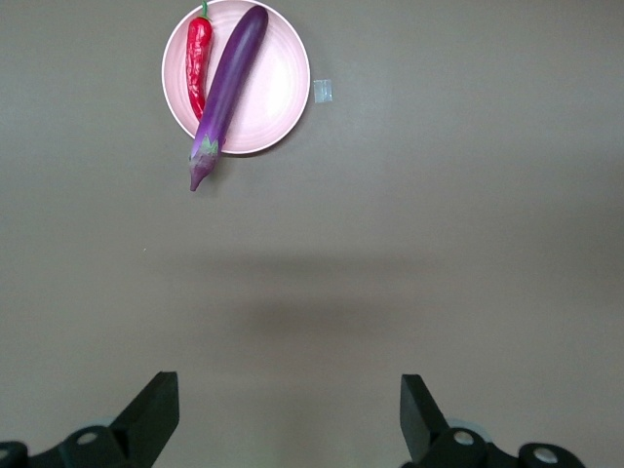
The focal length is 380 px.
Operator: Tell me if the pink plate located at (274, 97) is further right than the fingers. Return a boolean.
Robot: false
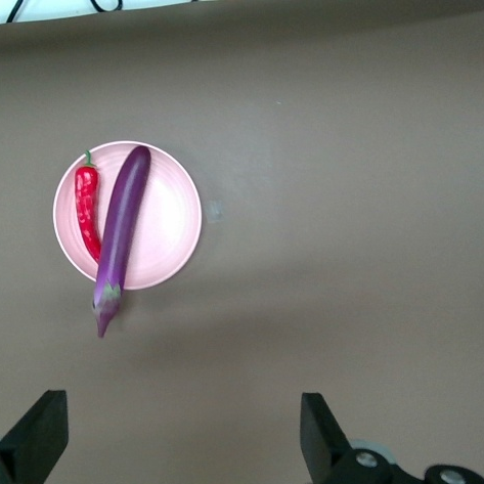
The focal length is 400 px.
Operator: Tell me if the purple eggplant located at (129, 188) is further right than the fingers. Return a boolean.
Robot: false
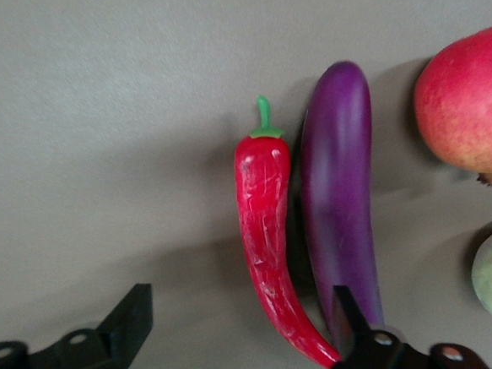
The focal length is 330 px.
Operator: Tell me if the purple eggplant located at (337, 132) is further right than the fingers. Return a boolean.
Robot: true
